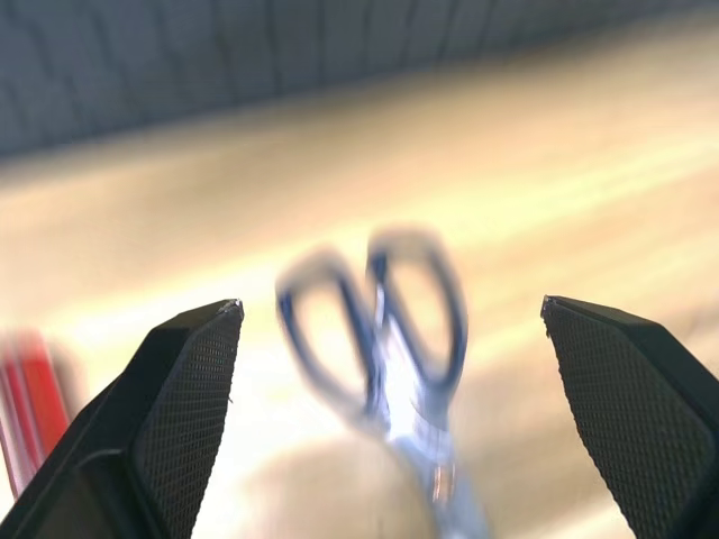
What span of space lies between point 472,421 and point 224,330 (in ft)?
0.474

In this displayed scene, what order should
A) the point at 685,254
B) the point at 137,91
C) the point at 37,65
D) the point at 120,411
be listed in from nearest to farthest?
the point at 120,411, the point at 37,65, the point at 137,91, the point at 685,254

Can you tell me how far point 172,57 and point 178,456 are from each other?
19.1 centimetres

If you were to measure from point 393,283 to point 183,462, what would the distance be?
0.545ft

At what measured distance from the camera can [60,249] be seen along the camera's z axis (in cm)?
22.7

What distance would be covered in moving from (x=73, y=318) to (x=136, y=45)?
13.0cm

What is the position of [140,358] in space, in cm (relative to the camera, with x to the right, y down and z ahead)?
(-3.6, 1.4, 7.2)

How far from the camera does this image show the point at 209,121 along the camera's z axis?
0.239 m

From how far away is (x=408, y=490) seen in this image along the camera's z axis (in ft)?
0.613

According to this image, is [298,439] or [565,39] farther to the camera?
[565,39]

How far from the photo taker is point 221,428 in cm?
8.5

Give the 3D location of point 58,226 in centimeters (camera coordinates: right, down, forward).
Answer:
(-15.9, -2.5, 23.3)

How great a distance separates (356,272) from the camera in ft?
0.751

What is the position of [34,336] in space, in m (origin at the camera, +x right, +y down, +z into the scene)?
(-0.154, 0.030, 0.208)

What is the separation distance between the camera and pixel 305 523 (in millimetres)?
180

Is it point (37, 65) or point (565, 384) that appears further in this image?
point (37, 65)

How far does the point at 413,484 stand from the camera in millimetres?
188

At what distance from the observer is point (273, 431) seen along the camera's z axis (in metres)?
0.195

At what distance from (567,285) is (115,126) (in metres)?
0.247

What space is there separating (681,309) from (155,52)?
288mm

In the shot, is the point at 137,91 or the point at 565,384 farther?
the point at 137,91

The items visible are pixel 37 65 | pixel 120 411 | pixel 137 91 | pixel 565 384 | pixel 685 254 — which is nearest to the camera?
pixel 120 411

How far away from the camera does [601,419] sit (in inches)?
3.18
